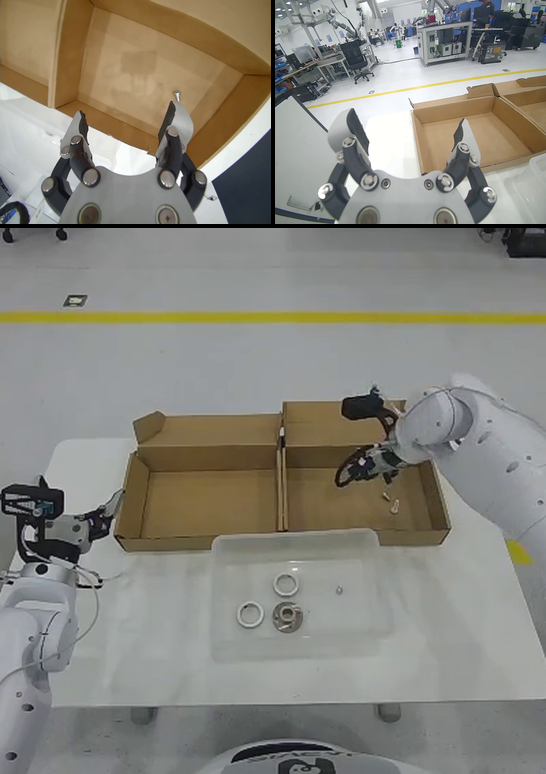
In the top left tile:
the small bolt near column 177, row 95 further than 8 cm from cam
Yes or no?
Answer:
yes
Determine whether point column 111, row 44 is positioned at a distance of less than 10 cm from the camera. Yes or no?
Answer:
no
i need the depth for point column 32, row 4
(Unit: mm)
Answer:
194
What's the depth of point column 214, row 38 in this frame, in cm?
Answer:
12.2
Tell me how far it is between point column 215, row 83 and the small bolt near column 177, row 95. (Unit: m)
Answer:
0.074
